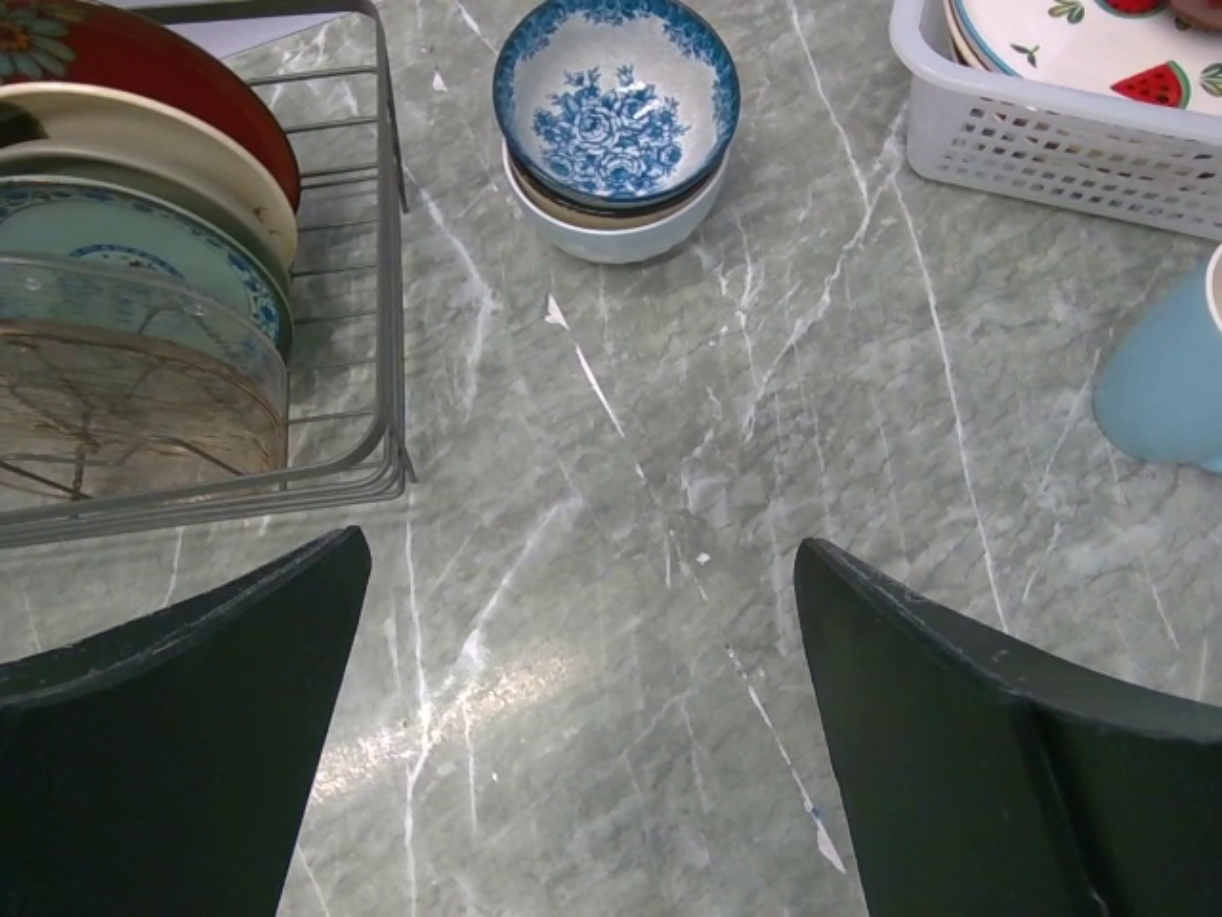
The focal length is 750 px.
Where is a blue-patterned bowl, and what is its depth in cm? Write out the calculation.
Pixel: (613, 90)
Edge pixels: (495, 105), (739, 105)
Size in the image = 739 - 495 = 244 px
Physical size ~ 11.8 cm
Distance from the camera = focal length * physical size / size in the image = 750 * 11.8 / 244 = 36.3 cm
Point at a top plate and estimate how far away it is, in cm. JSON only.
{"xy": [1062, 42], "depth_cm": 39.2}
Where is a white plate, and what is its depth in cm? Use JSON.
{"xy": [121, 125], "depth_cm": 31.5}
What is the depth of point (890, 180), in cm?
44.6
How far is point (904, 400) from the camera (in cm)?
39.7
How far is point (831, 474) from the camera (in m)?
0.385
